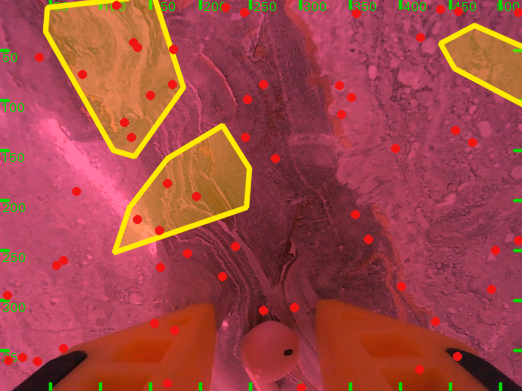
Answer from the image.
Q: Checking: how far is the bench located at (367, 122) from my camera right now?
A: Depth: 77 mm.
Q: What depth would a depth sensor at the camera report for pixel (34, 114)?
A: 78 mm from the camera.
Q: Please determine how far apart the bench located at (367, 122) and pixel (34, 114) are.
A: That's roughly 82 mm.
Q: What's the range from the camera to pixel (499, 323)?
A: Pixel (499, 323) sits about 94 mm away.
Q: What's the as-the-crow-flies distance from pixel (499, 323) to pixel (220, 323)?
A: Approximately 83 mm.
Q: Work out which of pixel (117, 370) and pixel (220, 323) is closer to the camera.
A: That would be pixel (117, 370).
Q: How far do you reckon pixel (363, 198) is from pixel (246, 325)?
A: 51 mm
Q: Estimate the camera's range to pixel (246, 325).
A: The depth is 96 mm.
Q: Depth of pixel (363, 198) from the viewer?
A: 83 mm.
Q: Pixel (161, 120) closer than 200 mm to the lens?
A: Yes.
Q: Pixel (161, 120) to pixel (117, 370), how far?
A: That's roughly 54 mm.
